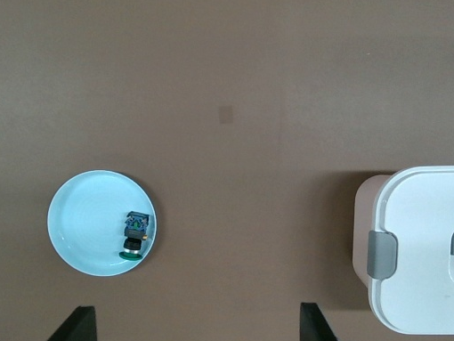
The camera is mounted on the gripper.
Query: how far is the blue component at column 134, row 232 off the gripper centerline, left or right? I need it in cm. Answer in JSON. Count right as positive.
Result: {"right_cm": -14}
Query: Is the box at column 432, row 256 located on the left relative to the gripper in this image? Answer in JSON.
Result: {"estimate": false}
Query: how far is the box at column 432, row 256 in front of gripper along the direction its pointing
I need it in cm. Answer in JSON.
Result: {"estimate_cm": 29}
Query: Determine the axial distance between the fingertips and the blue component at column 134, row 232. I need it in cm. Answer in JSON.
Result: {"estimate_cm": 41}
